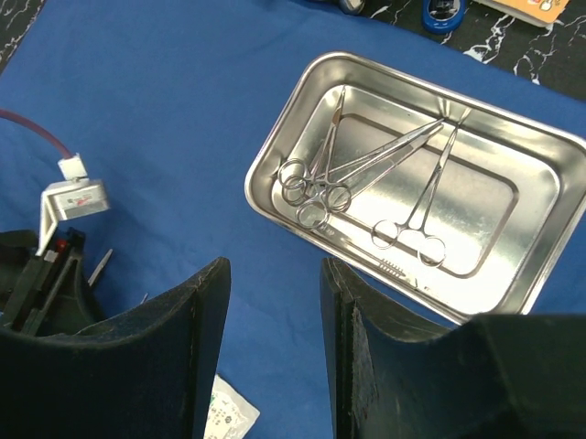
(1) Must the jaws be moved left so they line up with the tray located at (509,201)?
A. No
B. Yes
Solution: A
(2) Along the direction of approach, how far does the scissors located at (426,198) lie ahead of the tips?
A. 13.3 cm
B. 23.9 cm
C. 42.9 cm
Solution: A
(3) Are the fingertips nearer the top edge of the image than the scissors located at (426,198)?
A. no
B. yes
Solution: A
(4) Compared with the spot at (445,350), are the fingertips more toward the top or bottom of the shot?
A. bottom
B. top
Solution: B
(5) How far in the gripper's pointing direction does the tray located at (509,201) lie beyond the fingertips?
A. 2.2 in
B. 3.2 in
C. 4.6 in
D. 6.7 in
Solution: C
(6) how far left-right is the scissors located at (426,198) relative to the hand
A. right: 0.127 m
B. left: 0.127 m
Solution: A
